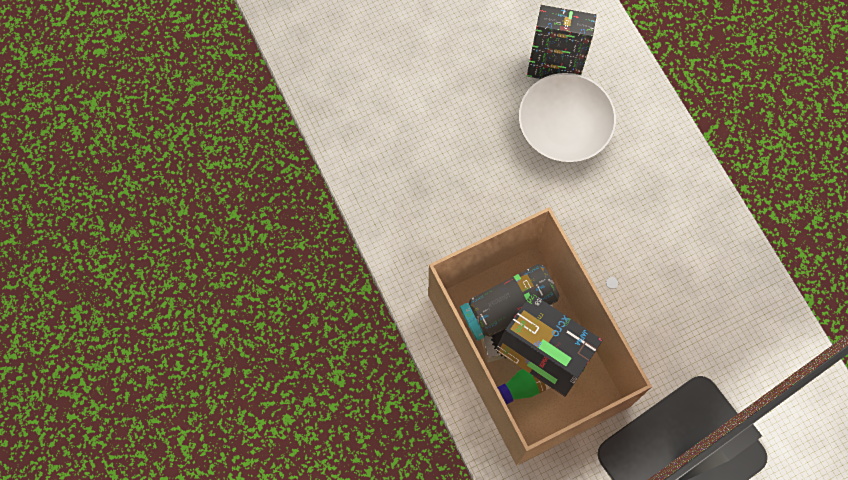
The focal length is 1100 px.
- What's the camera's distance to the jar at (507,301)? Reply in plain English.
- Depth: 162cm.
- I'm wondering how far the point at (10,428) is from the jar at (507,301). Reply in plain English.
- Roughly 154cm.
- the depth at the point at (642,430)? Reply in plain English.
- I'd estimate 168cm.
- How far is the bowl at (567,117) from me, looking through this camera? Reply in plain English.
- About 185cm from the camera.
